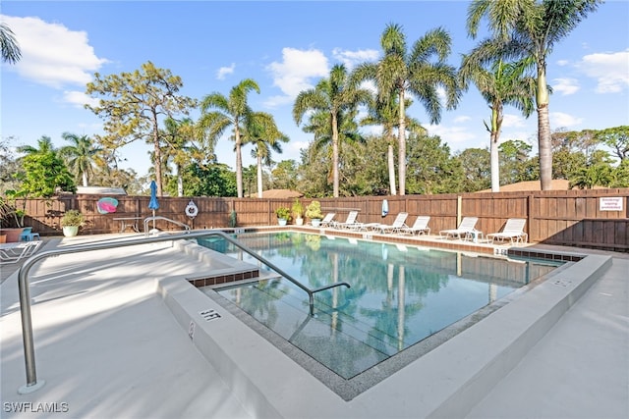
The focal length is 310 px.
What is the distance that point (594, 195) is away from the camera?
315 inches

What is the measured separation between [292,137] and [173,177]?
49.7 ft

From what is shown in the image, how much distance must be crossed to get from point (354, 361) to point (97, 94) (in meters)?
20.6

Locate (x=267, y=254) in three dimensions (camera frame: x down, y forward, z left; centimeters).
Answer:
(127, 864, 131)

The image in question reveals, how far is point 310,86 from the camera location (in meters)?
18.7

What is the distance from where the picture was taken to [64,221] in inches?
455

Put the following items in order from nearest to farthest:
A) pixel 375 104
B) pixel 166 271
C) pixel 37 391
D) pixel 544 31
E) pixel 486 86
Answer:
pixel 37 391, pixel 166 271, pixel 544 31, pixel 486 86, pixel 375 104

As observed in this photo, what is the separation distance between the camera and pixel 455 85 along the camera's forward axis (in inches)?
574

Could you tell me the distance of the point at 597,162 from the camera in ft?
87.4

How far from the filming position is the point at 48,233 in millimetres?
12031

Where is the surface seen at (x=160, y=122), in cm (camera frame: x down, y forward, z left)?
(-538, 1898, 946)

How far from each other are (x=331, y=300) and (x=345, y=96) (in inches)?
592

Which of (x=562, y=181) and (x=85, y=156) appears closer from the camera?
(x=562, y=181)

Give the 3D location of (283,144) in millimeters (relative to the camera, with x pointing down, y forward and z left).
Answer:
(-4552, 21656, 2172)

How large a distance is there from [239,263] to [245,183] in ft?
120

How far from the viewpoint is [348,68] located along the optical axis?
1719cm

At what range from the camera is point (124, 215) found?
543 inches

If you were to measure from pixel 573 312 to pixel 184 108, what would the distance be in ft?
68.0

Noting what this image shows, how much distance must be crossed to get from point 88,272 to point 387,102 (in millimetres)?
14536

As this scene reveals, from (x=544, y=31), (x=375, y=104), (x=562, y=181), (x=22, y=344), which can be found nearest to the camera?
(x=22, y=344)

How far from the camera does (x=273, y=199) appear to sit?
1772cm

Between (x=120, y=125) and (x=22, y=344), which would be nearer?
(x=22, y=344)

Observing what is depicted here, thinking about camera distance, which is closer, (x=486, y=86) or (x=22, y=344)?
(x=22, y=344)
